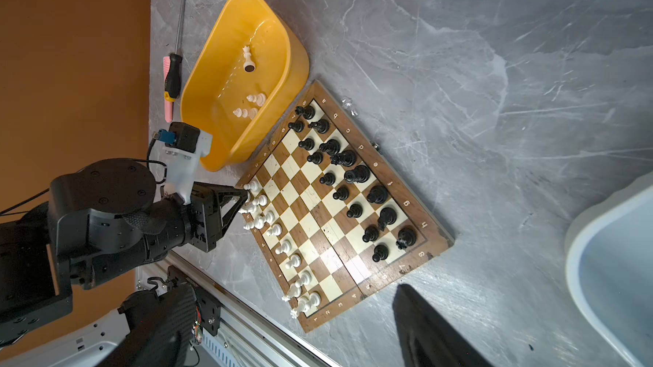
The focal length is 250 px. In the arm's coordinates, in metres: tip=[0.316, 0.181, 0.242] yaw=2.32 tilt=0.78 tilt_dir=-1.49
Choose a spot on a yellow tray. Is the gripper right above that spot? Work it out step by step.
Yellow tray: pixel (292, 57)
Spot straight below the gripper: (413, 203)
Error right in the picture ≈ -0.125 m
Error up in the picture ≈ 0.159 m
Picture right, in the arm's axes = (cos(yaw), sin(yaw)) = (cos(2.32), sin(2.32)) = (-0.681, 0.732)
Picture up, in the arm's axes = (-sin(yaw), cos(yaw)) = (-0.732, -0.681)
Move = error right × picture right + error up × picture up = -0.125 × (-0.681, 0.732) + 0.159 × (-0.732, -0.681) = (-0.031, -0.200) m
Goal = tip + move = (0.316, 0.181) + (-0.031, -0.200) = (0.285, -0.019) m
Length of the move = √((-0.031)² + (-0.200)²) = 0.202 m
Lined up (within 0.02 m)? 0.202 ≥ 0.02, so no
